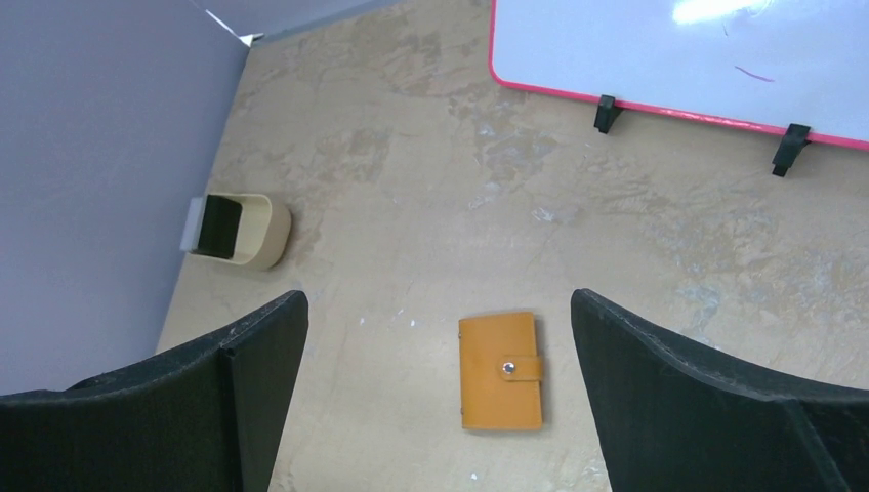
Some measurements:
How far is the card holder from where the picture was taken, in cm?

41.1cm.

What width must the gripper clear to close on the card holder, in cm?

7.9cm.

